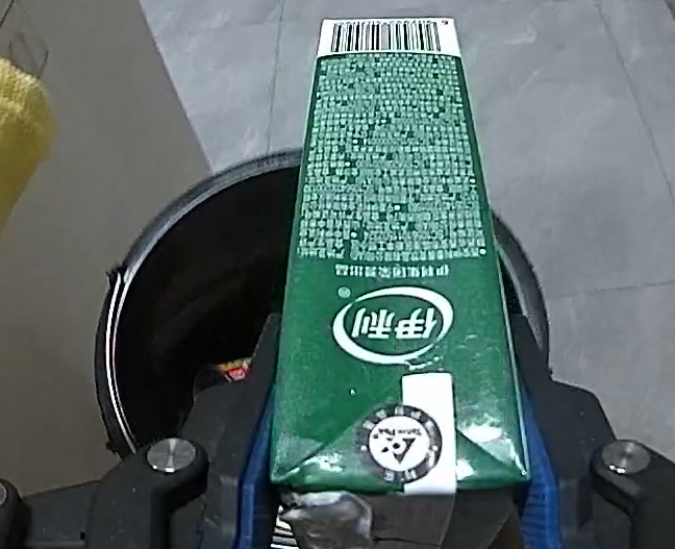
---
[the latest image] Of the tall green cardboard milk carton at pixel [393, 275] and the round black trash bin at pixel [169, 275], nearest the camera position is the tall green cardboard milk carton.
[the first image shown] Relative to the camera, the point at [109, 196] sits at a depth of 67.1 centimetres.
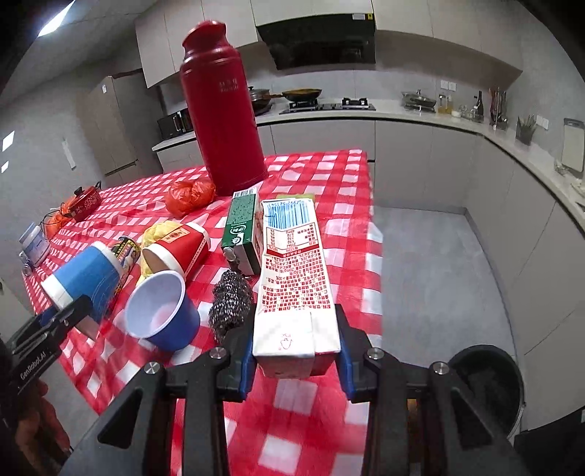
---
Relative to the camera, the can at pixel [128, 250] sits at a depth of 30.0 centimetres.
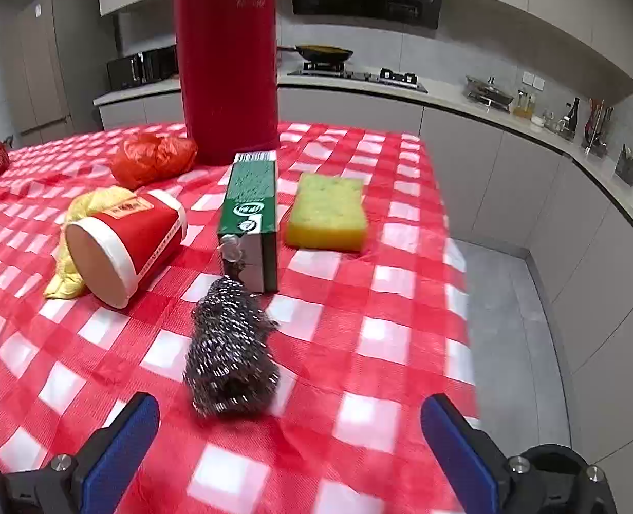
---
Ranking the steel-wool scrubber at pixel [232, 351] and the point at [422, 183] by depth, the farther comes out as the point at [422, 183].
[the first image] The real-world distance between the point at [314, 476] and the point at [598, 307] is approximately 103.1 centimetres.
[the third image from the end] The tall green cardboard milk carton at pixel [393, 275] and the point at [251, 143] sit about 121.9 centimetres from each other.
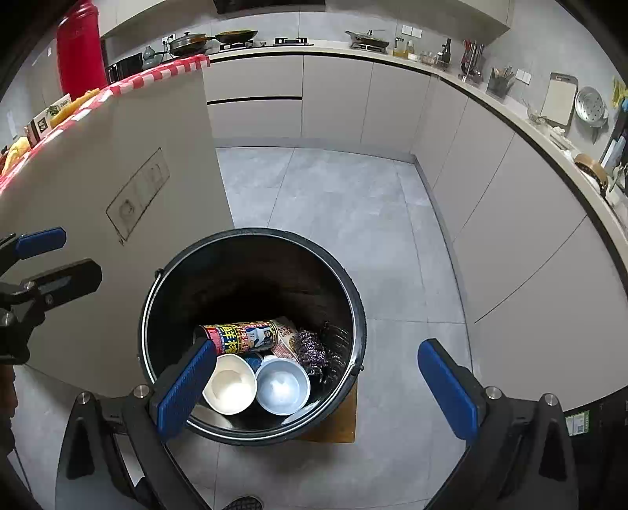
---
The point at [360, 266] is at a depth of 109.7 centimetres.
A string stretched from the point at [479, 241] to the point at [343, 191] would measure 83.6 centimetres.
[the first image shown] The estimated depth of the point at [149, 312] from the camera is 38.1 centimetres.
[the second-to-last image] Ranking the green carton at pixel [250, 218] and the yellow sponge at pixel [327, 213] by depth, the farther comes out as the yellow sponge.
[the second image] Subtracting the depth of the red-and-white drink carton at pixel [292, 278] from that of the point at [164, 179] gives 52.9 centimetres.
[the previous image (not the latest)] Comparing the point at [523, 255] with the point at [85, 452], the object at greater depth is the point at [523, 255].
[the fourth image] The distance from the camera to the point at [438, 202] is 126.2 centimetres.
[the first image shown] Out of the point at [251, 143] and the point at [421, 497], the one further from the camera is the point at [251, 143].
